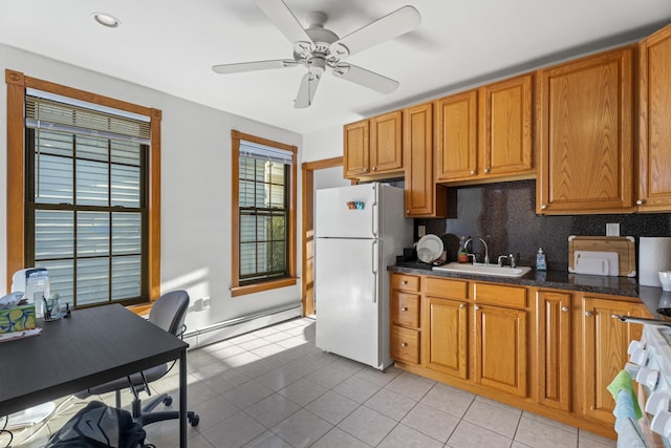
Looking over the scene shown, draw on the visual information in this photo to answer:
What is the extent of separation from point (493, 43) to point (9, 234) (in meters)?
3.72

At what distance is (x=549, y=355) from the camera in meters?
2.12

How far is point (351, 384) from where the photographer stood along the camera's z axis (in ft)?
8.64

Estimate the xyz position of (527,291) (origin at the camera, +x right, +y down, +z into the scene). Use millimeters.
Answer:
(1340, 467, 2205)

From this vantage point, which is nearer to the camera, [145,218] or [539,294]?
[539,294]

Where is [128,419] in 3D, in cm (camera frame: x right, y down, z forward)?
(-97, 92, 149)

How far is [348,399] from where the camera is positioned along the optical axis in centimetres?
241

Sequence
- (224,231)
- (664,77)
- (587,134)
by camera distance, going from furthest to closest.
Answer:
(224,231), (587,134), (664,77)

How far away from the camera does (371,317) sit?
9.39ft

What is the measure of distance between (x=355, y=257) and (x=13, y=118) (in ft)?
9.28

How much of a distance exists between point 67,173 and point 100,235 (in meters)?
0.56

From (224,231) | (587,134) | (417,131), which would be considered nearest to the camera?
(587,134)

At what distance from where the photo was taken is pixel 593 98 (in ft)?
6.98

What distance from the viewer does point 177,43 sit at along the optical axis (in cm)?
224

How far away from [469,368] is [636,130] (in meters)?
1.97

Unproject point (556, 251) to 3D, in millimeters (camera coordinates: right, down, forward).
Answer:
(1794, 222, 2574)

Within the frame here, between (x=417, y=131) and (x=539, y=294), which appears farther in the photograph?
(x=417, y=131)

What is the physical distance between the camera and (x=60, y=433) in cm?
133

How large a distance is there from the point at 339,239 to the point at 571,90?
213 centimetres

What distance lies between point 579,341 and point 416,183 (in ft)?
5.56

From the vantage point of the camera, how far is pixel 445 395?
2465mm

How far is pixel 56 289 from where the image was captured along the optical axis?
257cm

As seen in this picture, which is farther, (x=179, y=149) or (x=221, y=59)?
(x=179, y=149)
